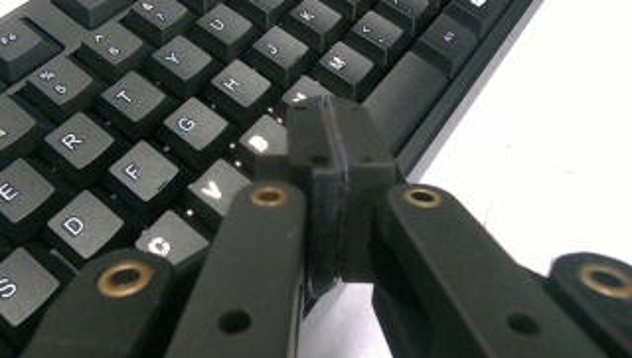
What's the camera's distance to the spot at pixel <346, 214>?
approx. 8.6 cm

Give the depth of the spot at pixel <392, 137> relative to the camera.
approx. 12.6 cm

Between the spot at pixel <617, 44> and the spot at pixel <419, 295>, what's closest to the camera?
the spot at pixel <419, 295>

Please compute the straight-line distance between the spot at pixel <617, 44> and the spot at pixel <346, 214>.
approx. 17.0 cm

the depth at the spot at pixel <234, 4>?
approx. 14.1 cm

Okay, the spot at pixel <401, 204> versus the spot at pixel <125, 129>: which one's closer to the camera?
the spot at pixel <401, 204>

